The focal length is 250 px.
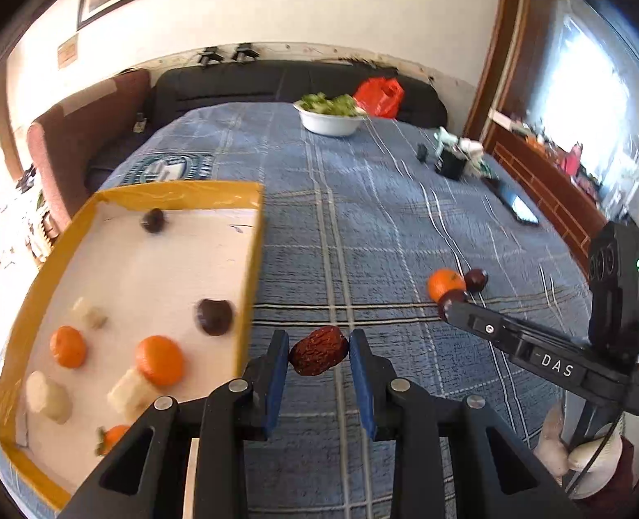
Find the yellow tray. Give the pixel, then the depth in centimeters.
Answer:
(251,258), 17.6 centimeters

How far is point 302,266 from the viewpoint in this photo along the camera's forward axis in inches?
9.12

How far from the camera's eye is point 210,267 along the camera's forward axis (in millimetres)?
212

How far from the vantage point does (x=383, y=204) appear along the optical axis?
1.027 feet

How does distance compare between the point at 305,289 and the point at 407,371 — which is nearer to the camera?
the point at 407,371

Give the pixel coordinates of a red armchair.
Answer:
(80, 136)

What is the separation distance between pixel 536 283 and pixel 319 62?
1530mm

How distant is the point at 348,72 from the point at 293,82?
32.0cm

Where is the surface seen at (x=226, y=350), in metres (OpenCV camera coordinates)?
(-0.067, 0.064, 0.165)

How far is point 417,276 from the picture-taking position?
0.792 ft

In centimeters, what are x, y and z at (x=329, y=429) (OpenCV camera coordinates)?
(0.7, 11.1, 13.8)

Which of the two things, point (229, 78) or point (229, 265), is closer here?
point (229, 265)

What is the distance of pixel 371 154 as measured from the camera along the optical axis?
417 mm

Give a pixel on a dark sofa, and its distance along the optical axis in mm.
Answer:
(279,91), 1163 mm

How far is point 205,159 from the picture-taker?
0.330m

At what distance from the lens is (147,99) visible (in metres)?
1.051

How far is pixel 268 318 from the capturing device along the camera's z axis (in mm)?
191

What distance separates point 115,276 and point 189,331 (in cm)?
10.9

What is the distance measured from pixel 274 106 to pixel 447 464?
29.20 inches

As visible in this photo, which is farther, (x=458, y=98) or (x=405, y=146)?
(x=458, y=98)
